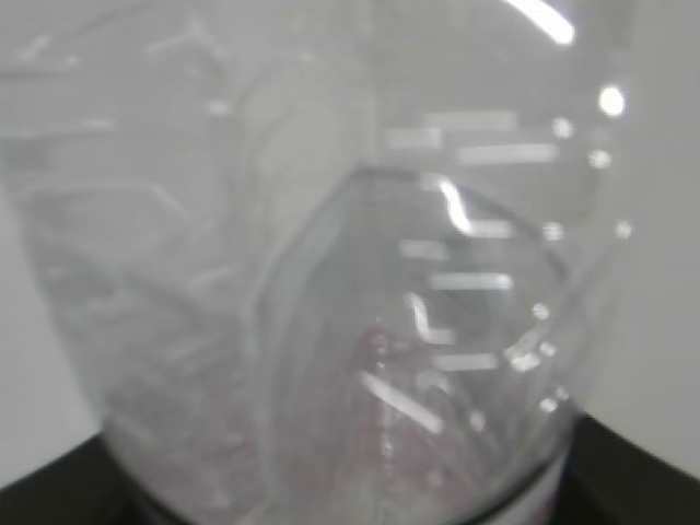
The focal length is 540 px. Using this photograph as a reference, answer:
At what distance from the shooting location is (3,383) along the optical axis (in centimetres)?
22.9

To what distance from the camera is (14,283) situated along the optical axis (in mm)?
232

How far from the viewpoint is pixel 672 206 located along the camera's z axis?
283mm

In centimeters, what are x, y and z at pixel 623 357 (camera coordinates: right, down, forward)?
(13.7, 5.8, 27.3)

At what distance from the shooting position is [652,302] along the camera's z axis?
27.7cm

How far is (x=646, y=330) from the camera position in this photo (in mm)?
275

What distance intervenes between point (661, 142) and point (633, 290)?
8.0 cm

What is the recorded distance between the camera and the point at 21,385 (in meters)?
0.231

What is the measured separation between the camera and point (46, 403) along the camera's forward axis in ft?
0.785

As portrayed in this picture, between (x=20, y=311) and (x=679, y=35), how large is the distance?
1.157 feet

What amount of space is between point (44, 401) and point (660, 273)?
30.2cm

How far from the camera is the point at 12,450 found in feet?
0.787

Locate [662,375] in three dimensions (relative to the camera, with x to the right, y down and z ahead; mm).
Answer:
(155, 66, 271)

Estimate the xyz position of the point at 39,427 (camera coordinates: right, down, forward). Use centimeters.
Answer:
(-13.9, 8.2, 24.1)

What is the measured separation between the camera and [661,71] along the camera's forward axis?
288 millimetres
